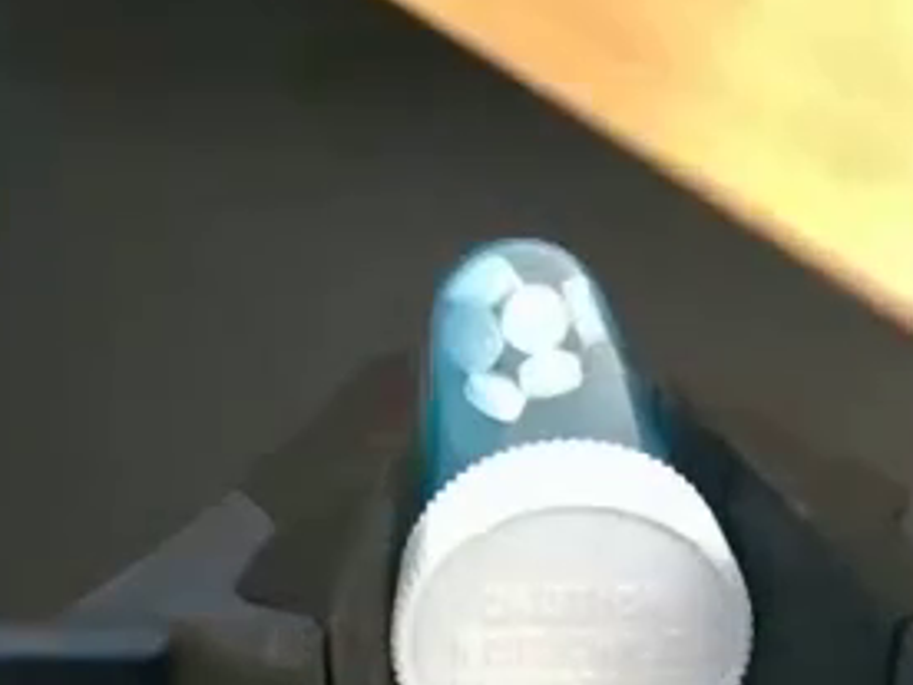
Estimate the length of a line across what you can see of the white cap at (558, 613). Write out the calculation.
Physical size ≈ 2.5 cm
Endpoints: (395, 613), (749, 613)
Apparent size = 749 - 395 = 354 px
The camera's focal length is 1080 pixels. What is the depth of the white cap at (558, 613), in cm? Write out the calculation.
Distance from the camera = focal length · physical size / apparent size = 1080 · 2.5 / 354 = 7.6 cm
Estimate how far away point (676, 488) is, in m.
0.07
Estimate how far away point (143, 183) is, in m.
0.20
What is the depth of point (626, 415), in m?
0.09
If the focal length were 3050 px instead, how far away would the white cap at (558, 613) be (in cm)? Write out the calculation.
Distance from the camera = focal length · physical size / apparent size = 3050 · 2.5 / 354 = 21.5 cm
